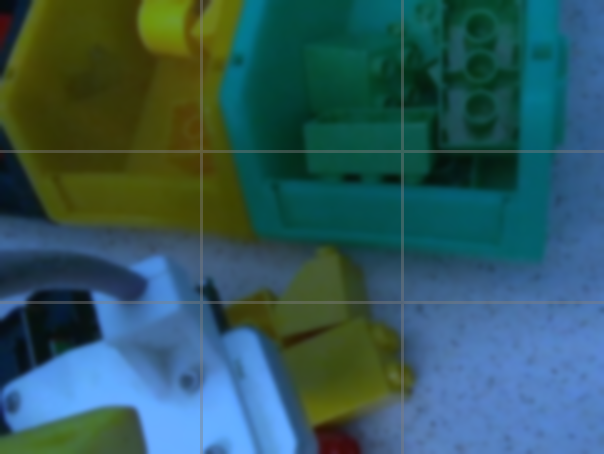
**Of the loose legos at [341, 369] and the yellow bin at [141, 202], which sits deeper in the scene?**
yellow bin

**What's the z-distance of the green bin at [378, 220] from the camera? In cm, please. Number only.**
22.7

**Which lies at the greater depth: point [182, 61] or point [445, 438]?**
point [182, 61]

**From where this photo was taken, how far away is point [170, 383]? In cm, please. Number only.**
15.2

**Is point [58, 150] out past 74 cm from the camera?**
nope

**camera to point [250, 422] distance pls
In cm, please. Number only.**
14.9

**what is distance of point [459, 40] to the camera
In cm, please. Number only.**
22.4

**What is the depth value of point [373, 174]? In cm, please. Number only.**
22.3

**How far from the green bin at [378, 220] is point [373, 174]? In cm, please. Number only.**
1.8

